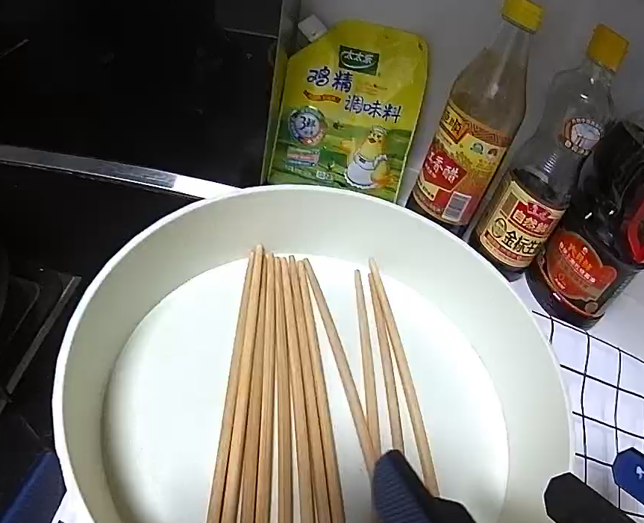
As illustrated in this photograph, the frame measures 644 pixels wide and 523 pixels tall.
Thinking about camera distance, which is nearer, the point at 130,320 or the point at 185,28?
the point at 130,320

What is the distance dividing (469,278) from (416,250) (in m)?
0.045

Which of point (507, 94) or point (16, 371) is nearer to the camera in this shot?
point (16, 371)

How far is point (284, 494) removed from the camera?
221 millimetres

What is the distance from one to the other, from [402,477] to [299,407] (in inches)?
6.43

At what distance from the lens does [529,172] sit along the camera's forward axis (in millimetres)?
366

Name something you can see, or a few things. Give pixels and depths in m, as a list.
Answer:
- wide cream dish (535,368): 0.277 m
- chopsticks (277,428): 0.249 m

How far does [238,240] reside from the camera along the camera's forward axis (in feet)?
1.048

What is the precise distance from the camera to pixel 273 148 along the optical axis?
1.402 feet

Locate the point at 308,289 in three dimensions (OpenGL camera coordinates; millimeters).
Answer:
(-9, -19, -324)

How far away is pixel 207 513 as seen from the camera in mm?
205

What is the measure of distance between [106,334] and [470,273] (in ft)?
0.803

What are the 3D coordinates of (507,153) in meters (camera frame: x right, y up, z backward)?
(0.176, 0.104, -0.397)

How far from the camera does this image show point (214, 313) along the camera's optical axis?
29.5 cm

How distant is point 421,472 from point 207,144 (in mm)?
313

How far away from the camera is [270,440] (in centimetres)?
24.1

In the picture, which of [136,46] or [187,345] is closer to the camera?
[187,345]

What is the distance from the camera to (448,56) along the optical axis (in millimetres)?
378
